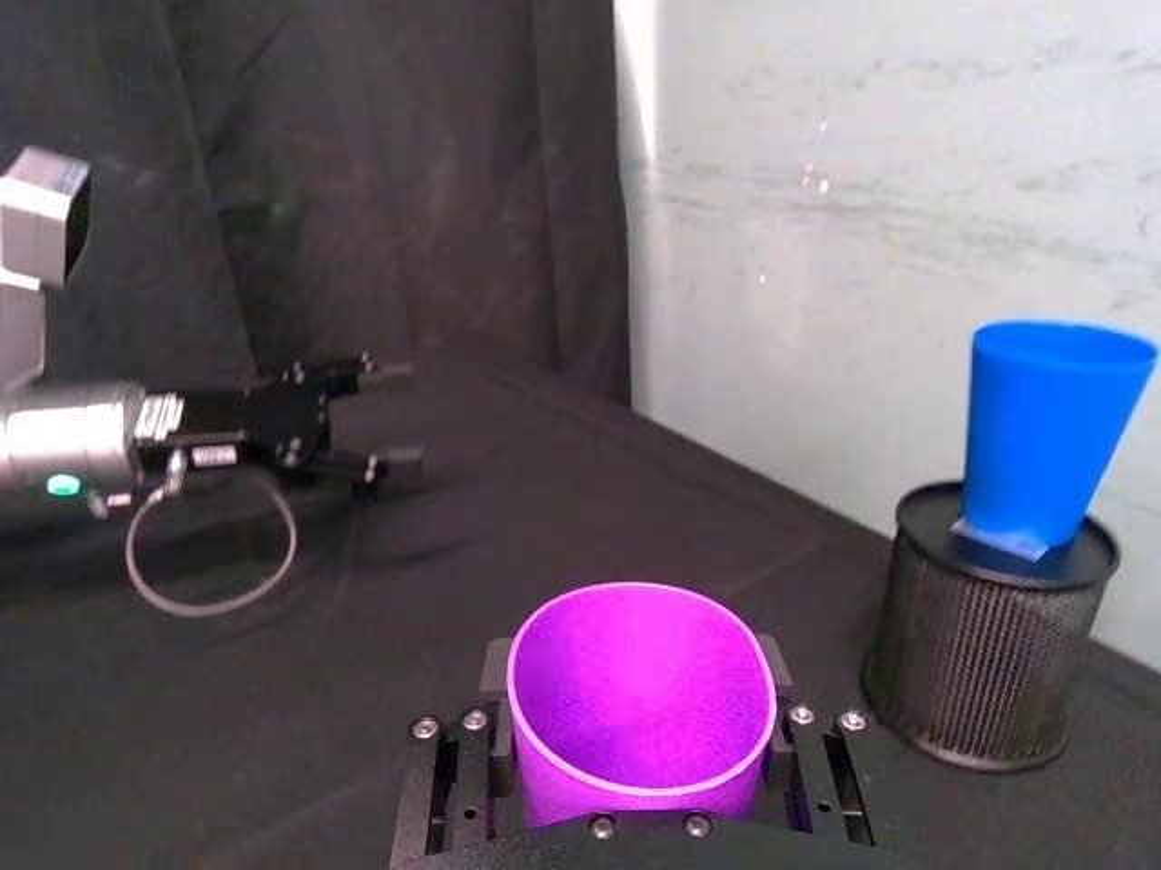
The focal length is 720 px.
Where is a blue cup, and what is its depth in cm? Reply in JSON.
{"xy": [1058, 388], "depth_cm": 25.7}
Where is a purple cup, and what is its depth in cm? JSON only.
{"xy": [639, 684], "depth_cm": 16.8}
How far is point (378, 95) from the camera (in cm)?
79.2
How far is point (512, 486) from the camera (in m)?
0.56
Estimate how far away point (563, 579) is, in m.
0.45
